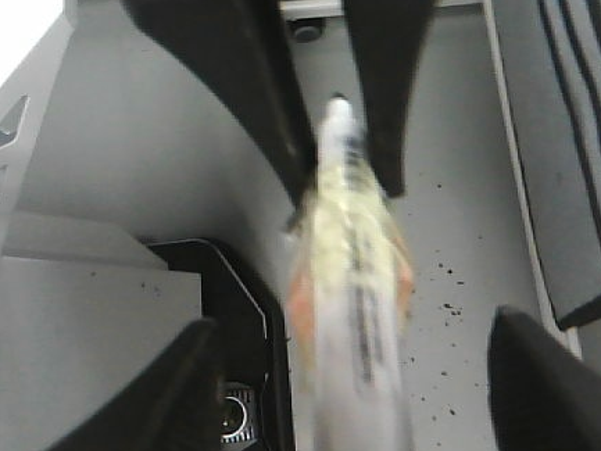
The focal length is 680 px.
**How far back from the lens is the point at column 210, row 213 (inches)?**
It's about 44.3 in away.

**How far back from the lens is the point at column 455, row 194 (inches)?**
It's about 42.9 in away.

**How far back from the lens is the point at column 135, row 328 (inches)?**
It's about 28.7 in away.

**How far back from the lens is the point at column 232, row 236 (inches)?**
It's about 43.8 in away.

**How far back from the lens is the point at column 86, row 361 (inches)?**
It's about 25.0 in away.

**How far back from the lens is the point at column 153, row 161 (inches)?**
It's about 45.6 in away.

